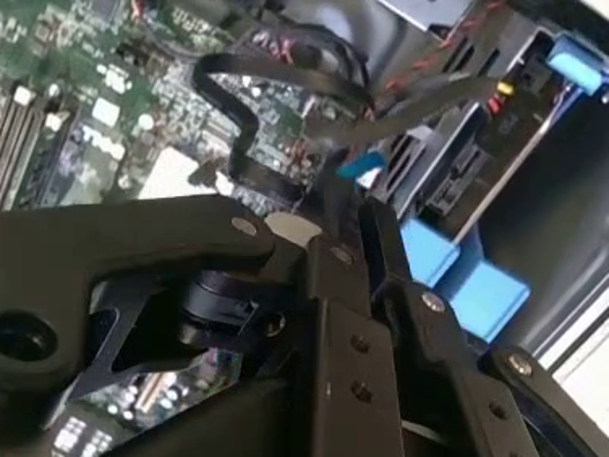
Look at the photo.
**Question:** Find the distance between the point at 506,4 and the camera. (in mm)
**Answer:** Roughly 229 millimeters.

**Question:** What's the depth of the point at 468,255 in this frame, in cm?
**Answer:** About 23.0 centimeters.

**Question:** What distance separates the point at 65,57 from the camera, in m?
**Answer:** That's 0.356 meters.

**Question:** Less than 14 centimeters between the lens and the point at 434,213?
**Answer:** no

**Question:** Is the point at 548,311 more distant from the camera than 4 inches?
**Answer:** yes

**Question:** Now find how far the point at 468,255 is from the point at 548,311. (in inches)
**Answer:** The distance is about 1.5 inches.

